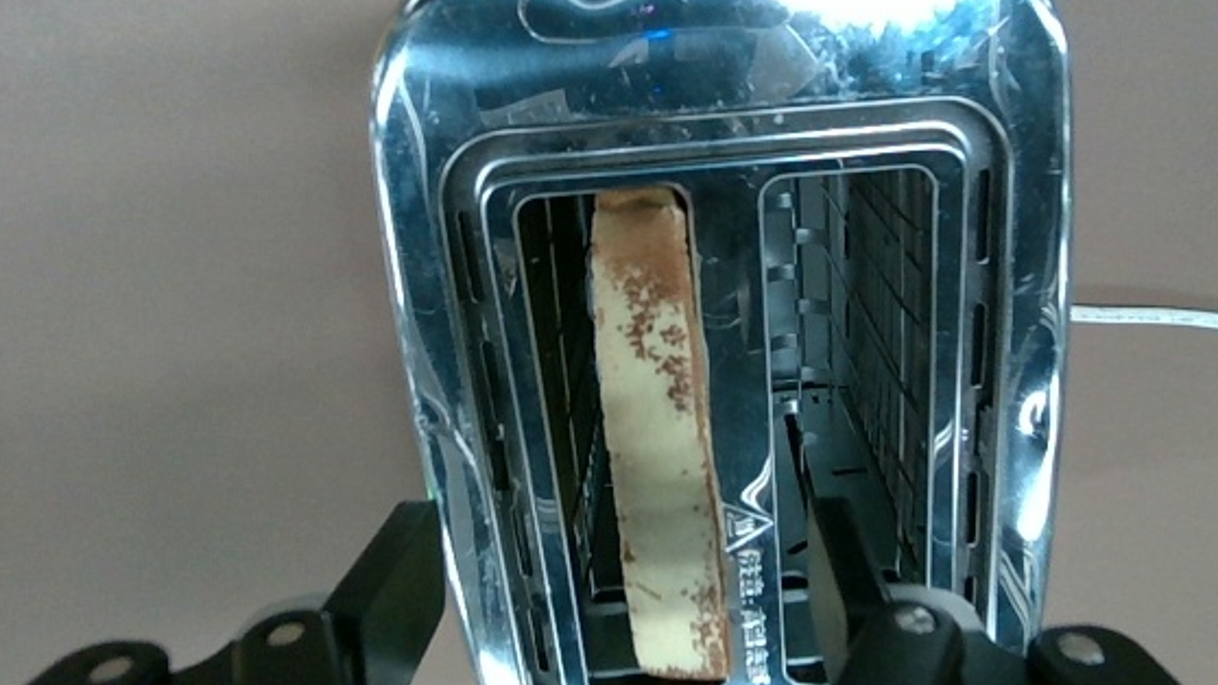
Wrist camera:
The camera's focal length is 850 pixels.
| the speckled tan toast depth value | 6 inches |
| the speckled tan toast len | 4 inches |
